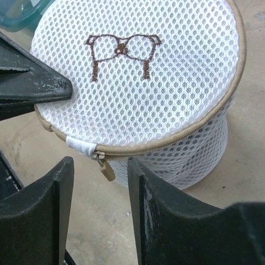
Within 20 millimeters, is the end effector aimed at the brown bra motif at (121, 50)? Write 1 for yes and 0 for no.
0
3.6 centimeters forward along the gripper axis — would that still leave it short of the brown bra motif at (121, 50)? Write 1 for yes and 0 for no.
1
